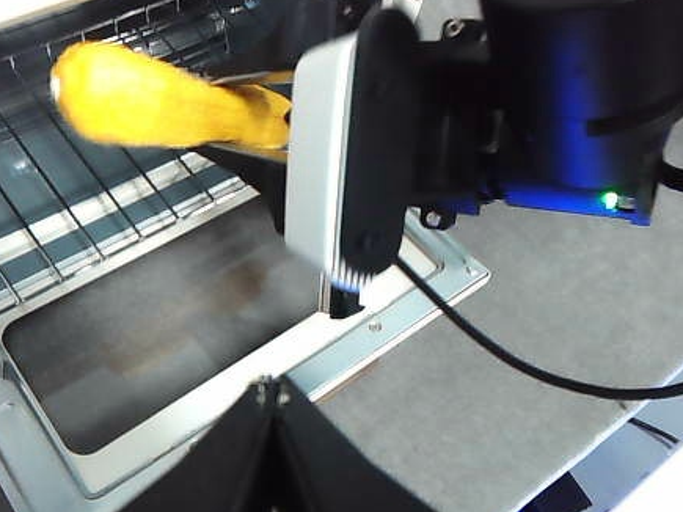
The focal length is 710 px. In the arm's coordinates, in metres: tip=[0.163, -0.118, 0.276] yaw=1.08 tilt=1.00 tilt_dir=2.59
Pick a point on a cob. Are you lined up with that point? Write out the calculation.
Cob: pixel (153, 106)
Spot straight below the gripper: below the image
Error right in the image ≈ -0.035 m
Error up in the image ≈ 0.120 m
Image right, in the arm's axes = (cos(yaw), sin(yaw)) = (cos(1.08), sin(1.08)) = (0.471, 0.882)
Image up, in the arm's axes = (-sin(yaw), cos(yaw)) = (-0.882, 0.471)
Move = error right * image right + error up * image up = -0.035 * (0.471, 0.882) + 0.120 * (-0.882, 0.471) = (-0.122, 0.026) m
New position = tip + move = (0.163, -0.118) + (-0.122, 0.026) = (0.041, -0.092) m
Distance to move = sqrt((-0.122)^2 + 0.026^2) = 0.125 m
Lined up (within 0.02 m)? 0.125 >= 0.02, so no
